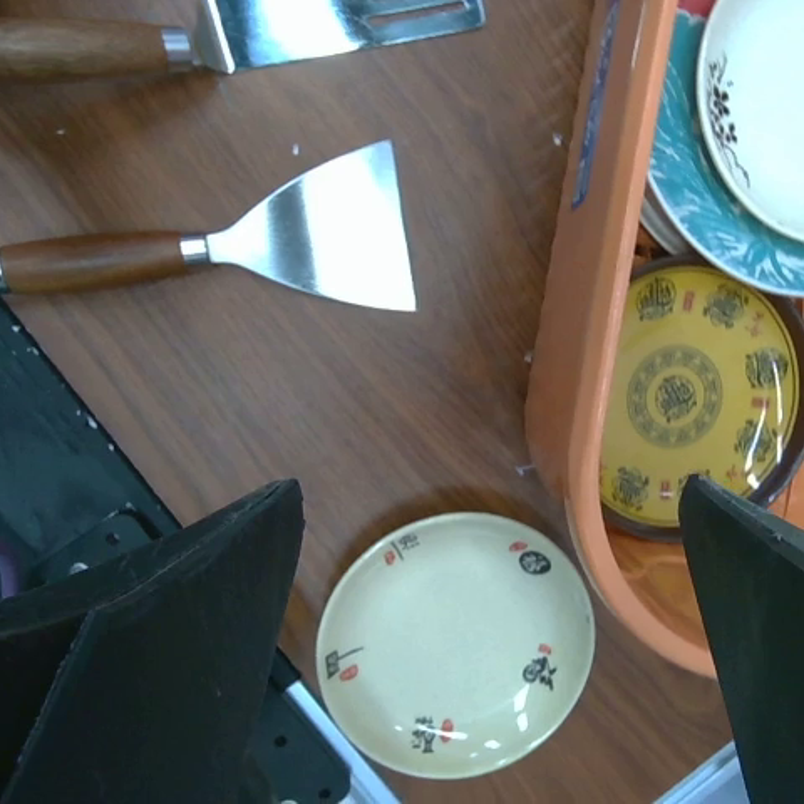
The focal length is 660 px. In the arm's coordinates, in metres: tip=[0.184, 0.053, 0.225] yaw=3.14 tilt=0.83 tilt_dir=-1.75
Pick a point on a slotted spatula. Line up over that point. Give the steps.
Slotted spatula: at (242, 34)
Spot straight below the gripper: (418, 418)
Gap right in the picture ≈ -0.088 m
Gap up in the picture ≈ 0.195 m
Picture right, in the arm's axes = (cos(yaw), sin(yaw)) = (cos(3.14), sin(3.14)) = (-1.000, 0.002)
Picture up, in the arm's axes = (-sin(yaw), cos(yaw)) = (-0.002, -1.000)
Move = gap right × picture right + gap up × picture up = -0.088 × (-1.000, 0.002) + 0.195 × (-0.002, -1.000) = (0.088, -0.195) m
New position = tip + move = (0.184, 0.053) + (0.088, -0.195) = (0.272, -0.142) m
Length of the move = √(0.088² + (-0.195)²) = 0.214 m
Lined up before moving (within 0.02 m)? 0.214 ≥ 0.02, so no
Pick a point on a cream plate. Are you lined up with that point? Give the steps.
Cream plate: at (458, 627)
Spot straight below the gripper: (418, 418)
Gap right in the picture ≈ 0.020 m
Gap up in the picture ≈ -0.117 m
Picture right, in the arm's axes = (cos(yaw), sin(yaw)) = (cos(3.14), sin(3.14)) = (-1.000, 0.002)
Picture up, in the arm's axes = (-sin(yaw), cos(yaw)) = (-0.002, -1.000)
Move = gap right × picture right + gap up × picture up = 0.020 × (-1.000, 0.002) + (-0.117) × (-0.002, -1.000) = (-0.020, 0.117) m
New position = tip + move = (0.184, 0.053) + (-0.020, 0.117) = (0.164, 0.170) m
Length of the move = √((-0.020)² + 0.117²) = 0.119 m
Lined up (within 0.02 m)? 0.119 ≥ 0.02, so no
